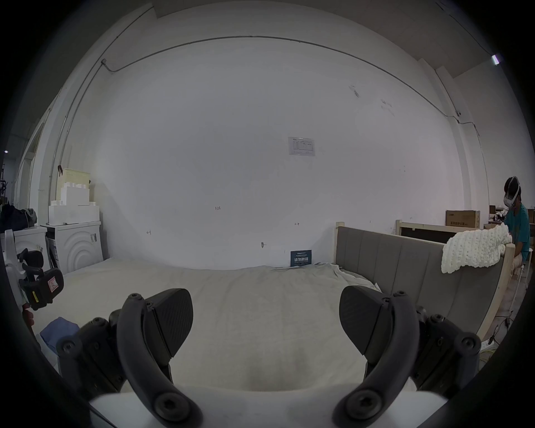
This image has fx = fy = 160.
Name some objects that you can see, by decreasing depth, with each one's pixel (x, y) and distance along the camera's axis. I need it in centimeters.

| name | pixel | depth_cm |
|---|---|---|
| dark blue sign | [302, 258] | 123.8 |
| white paper notice | [299, 146] | 122.2 |

